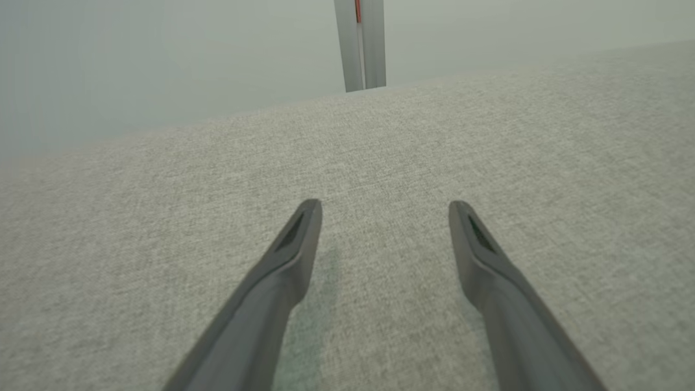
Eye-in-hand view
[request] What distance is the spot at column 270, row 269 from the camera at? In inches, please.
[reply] The depth is 3.1 inches.
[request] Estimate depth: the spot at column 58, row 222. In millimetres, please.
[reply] I'd say 151 millimetres.
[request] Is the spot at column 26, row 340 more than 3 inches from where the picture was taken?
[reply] Yes
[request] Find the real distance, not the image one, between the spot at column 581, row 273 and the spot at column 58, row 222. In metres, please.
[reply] Estimated: 0.217 metres.
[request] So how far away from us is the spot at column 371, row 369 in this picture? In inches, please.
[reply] It's 3.3 inches away.
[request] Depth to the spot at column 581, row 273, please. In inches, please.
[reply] I'd estimate 3.8 inches.
